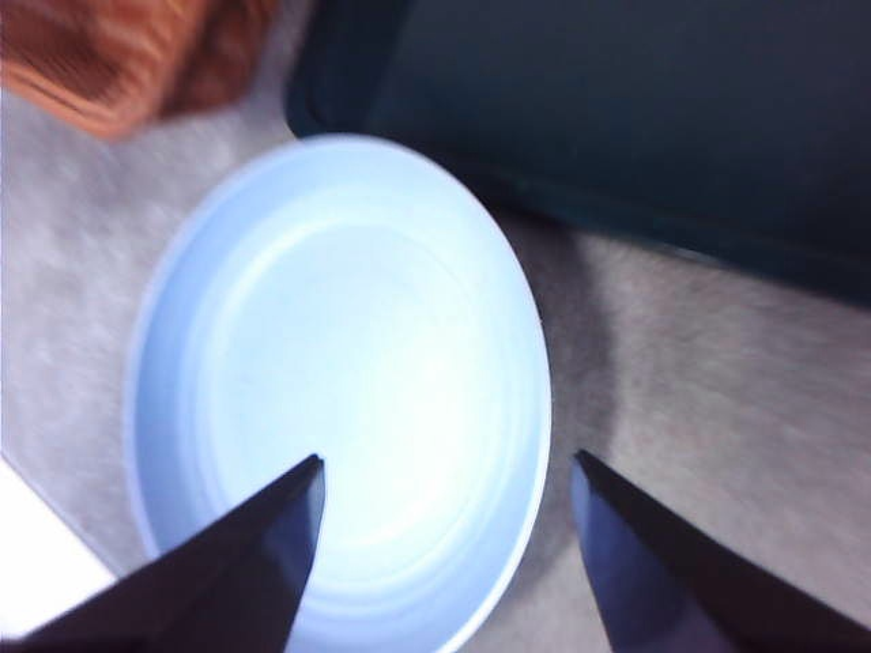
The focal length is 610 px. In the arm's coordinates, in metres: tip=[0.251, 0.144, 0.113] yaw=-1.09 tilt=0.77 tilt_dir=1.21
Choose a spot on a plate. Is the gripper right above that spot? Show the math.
Plate: pixel (340, 380)
Where the gripper would land: (560, 463)
Error right in the image ≈ -0.100 m
Error up in the image ≈ 0.029 m
Image right, in the arm's axes = (cos(yaw), sin(yaw)) = (cos(-1.09), sin(-1.09)) = (0.462, -0.887)
Image up, in the arm's axes = (-sin(yaw), cos(yaw)) = (0.887, 0.462)
Move = error right × image right + error up × image up = -0.100 × (0.462, -0.887) + 0.029 × (0.887, 0.462) = (-0.020, 0.102) m
Target = tip + move = (0.251, 0.144) + (-0.020, 0.102) = (0.231, 0.246) m
Distance to move = √((-0.020)² + 0.102²) = 0.104 m
Lined up (within 0.02 m)? 0.104 ≥ 0.02, so no
